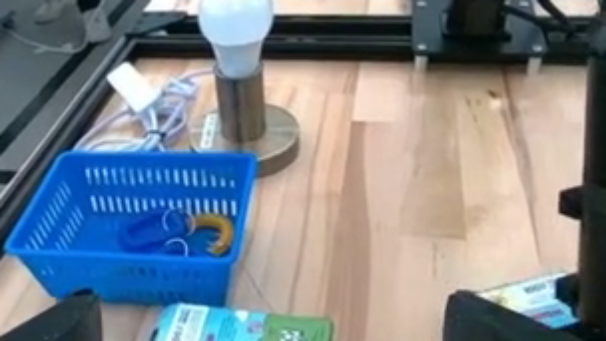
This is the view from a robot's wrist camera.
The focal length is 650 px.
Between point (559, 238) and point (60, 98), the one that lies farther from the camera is point (60, 98).
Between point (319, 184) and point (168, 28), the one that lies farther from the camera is point (168, 28).
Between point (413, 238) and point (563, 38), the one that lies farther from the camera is point (563, 38).
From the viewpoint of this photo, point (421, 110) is 618 mm away.
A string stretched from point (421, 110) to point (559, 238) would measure 189 mm.
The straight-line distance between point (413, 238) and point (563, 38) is 319 mm.
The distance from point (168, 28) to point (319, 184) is 320 mm.
